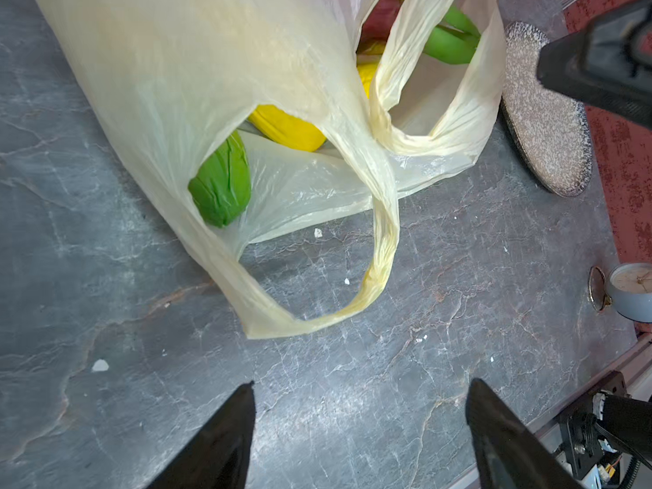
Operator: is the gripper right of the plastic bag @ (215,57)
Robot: Yes
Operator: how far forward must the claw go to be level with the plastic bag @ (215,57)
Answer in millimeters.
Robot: About 79 mm
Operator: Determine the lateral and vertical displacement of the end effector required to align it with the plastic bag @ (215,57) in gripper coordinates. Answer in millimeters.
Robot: Left by 61 mm and up by 91 mm
